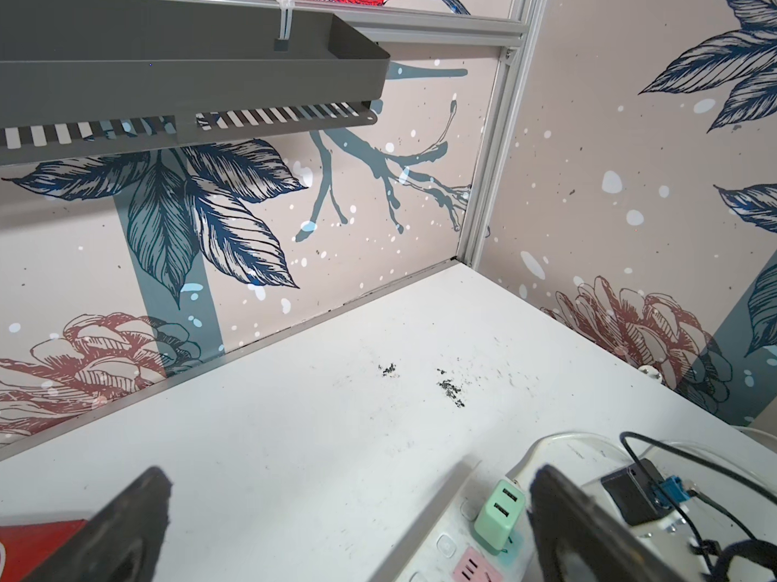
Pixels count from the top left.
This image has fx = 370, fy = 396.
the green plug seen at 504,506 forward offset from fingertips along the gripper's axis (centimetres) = 14.0
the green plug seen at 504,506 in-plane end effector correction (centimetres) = right: 14.1, down: 23.1
